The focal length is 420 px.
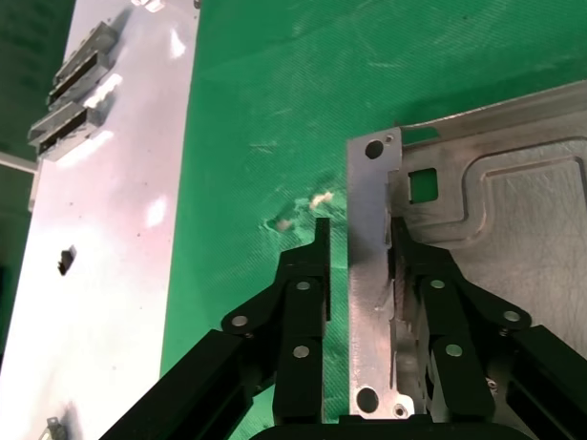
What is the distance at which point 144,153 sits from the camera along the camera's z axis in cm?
53.1

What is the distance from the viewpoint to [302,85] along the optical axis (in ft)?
0.775

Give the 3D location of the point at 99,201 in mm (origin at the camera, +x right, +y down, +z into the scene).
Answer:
(-250, -23, 564)

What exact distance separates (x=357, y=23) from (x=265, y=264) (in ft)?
0.457

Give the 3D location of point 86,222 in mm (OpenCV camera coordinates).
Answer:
(-270, 4, 569)

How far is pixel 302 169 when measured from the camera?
220mm

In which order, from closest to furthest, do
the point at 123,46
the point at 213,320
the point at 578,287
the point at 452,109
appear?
the point at 578,287 → the point at 452,109 → the point at 213,320 → the point at 123,46

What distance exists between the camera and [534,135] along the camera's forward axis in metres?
0.155

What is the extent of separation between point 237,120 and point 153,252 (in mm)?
262

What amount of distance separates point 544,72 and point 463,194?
0.059m

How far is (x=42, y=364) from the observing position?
550 mm

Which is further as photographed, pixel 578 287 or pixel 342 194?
pixel 342 194

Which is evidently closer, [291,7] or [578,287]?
[578,287]

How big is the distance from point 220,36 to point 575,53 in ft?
0.723

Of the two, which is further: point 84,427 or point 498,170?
point 84,427

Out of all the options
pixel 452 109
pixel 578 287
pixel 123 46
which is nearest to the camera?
pixel 578 287

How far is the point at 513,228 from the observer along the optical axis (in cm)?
15.3

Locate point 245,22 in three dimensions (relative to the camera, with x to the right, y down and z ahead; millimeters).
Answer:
(-31, -132, 280)

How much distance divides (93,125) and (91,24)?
23.3 centimetres

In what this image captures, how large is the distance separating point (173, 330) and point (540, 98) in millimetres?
220

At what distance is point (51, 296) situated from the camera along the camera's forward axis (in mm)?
577

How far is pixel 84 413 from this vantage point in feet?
1.563

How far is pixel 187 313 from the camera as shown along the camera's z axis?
0.798ft
